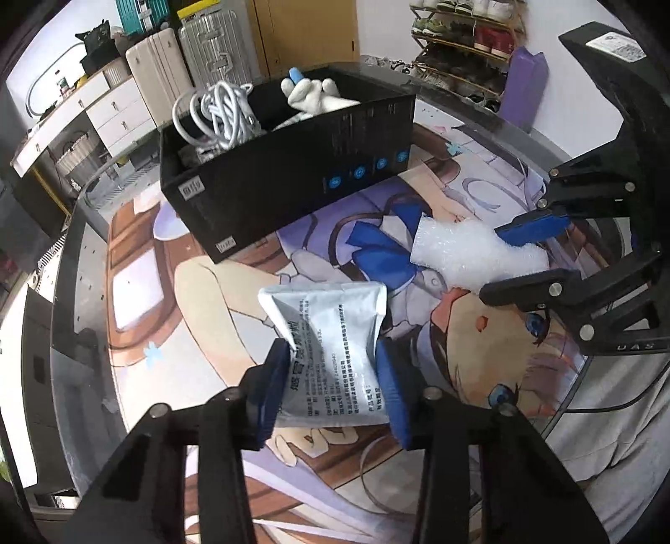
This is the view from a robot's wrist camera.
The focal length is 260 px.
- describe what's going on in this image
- Two black grippers with blue-lined fingers work over a round table, one at a silvery packet with printed text and the other at a white foam piece, with an open black box behind them.
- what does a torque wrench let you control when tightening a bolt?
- The tightening torque
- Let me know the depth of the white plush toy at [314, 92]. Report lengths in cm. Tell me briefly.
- Around 17.4 cm.
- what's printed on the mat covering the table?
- It has a colorful anime-style character illustration.
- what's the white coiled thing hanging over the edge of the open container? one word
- Cable
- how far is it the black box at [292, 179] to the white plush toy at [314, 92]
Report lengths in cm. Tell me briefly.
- About 9.8 cm, straight-line.
